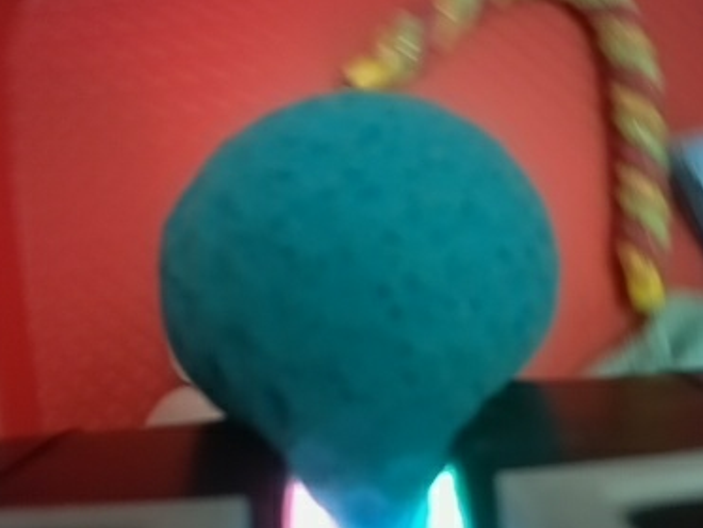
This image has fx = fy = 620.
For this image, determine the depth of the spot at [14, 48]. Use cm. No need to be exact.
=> 21
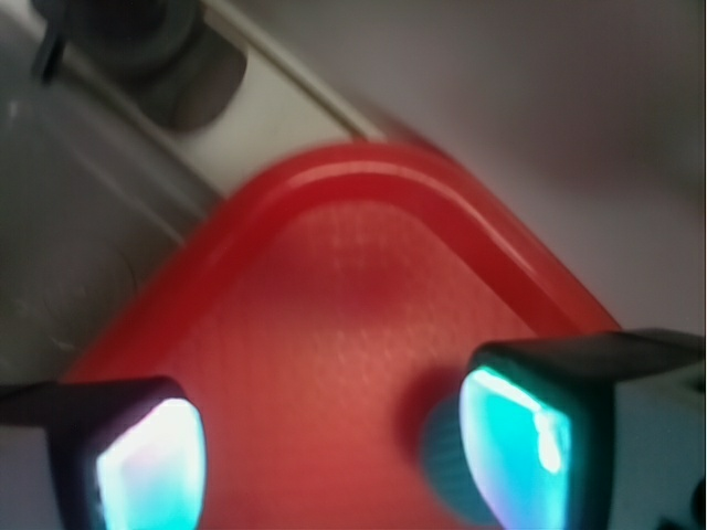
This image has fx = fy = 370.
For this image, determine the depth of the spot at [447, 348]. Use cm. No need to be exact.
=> 13
